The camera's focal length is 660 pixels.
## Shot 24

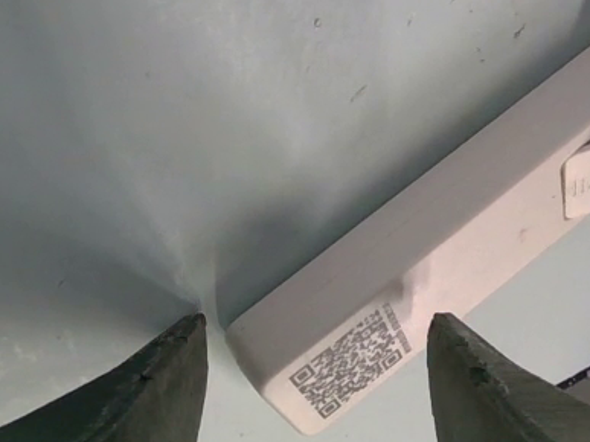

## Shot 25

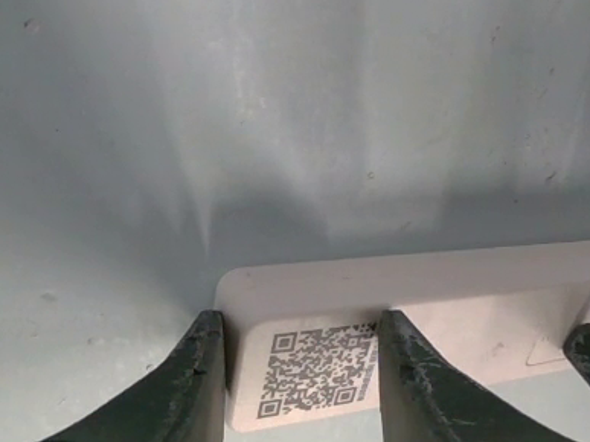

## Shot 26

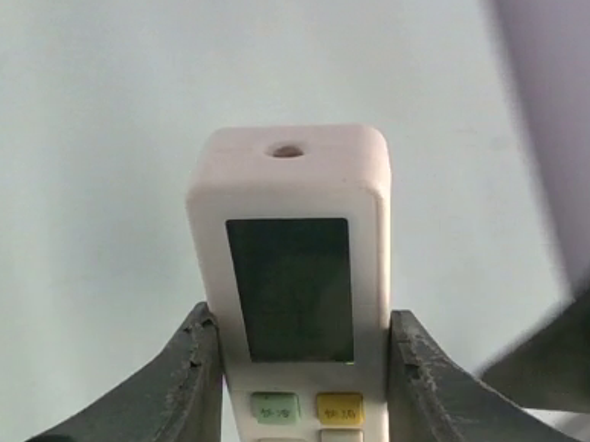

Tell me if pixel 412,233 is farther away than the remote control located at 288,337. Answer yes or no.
Yes
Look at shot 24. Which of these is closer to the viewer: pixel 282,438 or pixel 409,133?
pixel 409,133
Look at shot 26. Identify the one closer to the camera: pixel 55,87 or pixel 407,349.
Looks like pixel 407,349.
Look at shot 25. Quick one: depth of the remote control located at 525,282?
Approximately 0.164 m.
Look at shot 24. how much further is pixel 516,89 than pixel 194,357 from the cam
Estimated 0.031 m.
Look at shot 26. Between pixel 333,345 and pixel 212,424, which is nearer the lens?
Going with pixel 212,424.
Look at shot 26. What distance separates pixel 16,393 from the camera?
I'd say 0.357 m.
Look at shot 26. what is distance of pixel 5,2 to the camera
Around 0.410 m.
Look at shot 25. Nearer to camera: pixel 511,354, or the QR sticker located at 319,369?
Should be the QR sticker located at 319,369.
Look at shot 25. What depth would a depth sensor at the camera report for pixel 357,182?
0.149 m from the camera.
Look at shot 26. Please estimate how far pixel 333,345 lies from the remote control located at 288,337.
It comes to 0.009 m.
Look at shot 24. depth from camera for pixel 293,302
Depth: 0.149 m.
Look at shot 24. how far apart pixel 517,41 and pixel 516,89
It's about 0.013 m.
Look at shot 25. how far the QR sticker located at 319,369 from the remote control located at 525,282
I'd say 0.058 m.
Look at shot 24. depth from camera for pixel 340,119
Pixel 340,119 sits about 0.139 m away.
